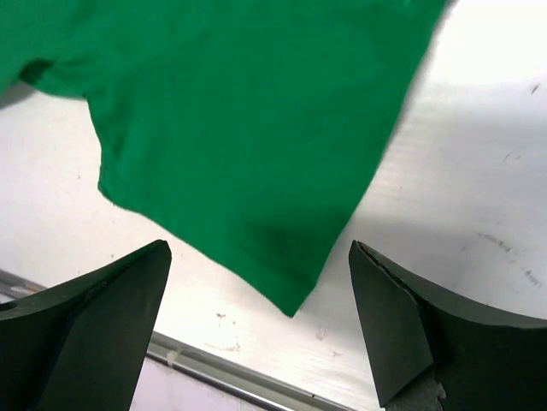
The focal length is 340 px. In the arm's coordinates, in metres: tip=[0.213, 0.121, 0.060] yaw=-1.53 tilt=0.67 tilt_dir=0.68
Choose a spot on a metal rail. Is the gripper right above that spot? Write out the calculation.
Metal rail: at (214, 368)
Spot straight below the gripper: (299, 212)
Gap right in the picture ≈ -0.070 m
Gap up in the picture ≈ -0.153 m
Picture right, in the arm's axes = (cos(yaw), sin(yaw)) = (cos(-1.53), sin(-1.53)) = (0.041, -0.999)
Picture up, in the arm's axes = (-sin(yaw), cos(yaw)) = (0.999, 0.041)
Move = gap right · picture right + gap up · picture up = -0.070 · (0.041, -0.999) + (-0.153) · (0.999, 0.041) = (-0.156, 0.064) m
Goal = tip + move = (0.213, 0.121) + (-0.156, 0.064) = (0.057, 0.185) m
Length of the move = √((-0.156)² + 0.064²) = 0.169 m
Lined up (within 0.02 m)? 0.169 ≥ 0.02, so no
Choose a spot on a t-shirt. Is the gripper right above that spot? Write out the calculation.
T-shirt: at (231, 111)
Spot straight below the gripper: (299, 212)
Gap right in the picture ≈ -0.042 m
Gap up in the picture ≈ 0.054 m
Picture right, in the arm's axes = (cos(yaw), sin(yaw)) = (cos(-1.53), sin(-1.53)) = (0.041, -0.999)
Picture up, in the arm's axes = (-sin(yaw), cos(yaw)) = (0.999, 0.041)
Move = gap right · picture right + gap up · picture up = -0.042 · (0.041, -0.999) + 0.054 · (0.999, 0.041) = (0.052, 0.044) m
Goal = tip + move = (0.213, 0.121) + (0.052, 0.044) = (0.265, 0.165) m
Length of the move = √(0.052² + 0.044²) = 0.068 m
Lined up (within 0.02 m)? 0.068 ≥ 0.02, so no
